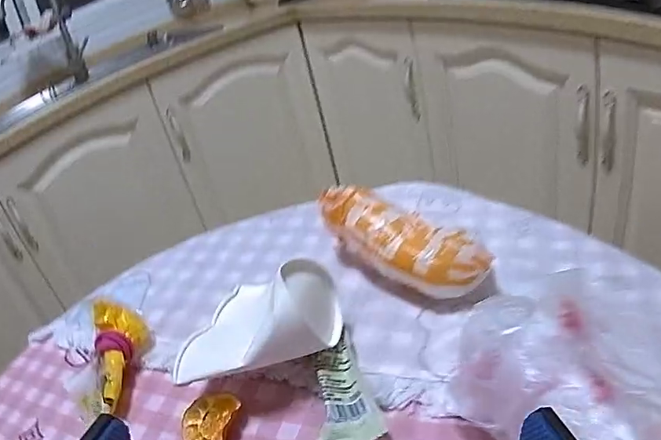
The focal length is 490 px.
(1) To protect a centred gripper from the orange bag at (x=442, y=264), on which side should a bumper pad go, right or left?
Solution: right
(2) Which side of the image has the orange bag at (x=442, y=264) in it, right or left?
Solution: right
